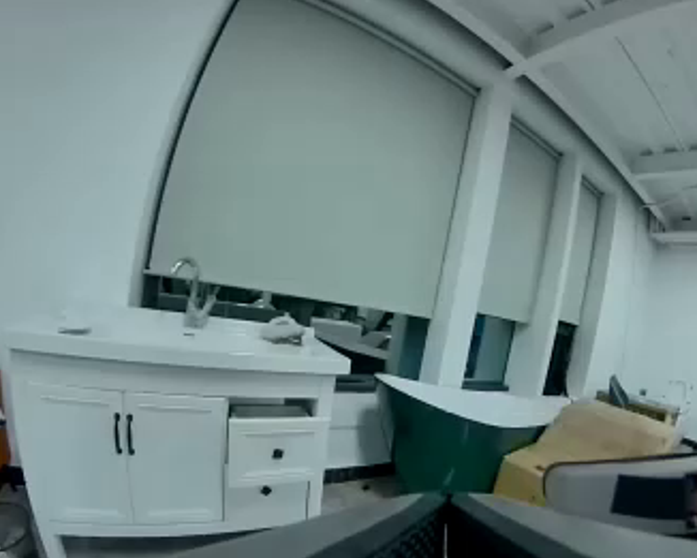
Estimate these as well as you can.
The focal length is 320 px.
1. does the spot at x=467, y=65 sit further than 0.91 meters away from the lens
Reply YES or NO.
YES
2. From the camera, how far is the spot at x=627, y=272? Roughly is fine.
around 2.7 meters
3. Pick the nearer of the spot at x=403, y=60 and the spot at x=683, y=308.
the spot at x=403, y=60
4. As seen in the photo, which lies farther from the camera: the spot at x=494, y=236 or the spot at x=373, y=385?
the spot at x=494, y=236
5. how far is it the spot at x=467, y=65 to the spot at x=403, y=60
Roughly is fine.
around 0.4 meters
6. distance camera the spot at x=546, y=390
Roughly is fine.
around 2.5 meters
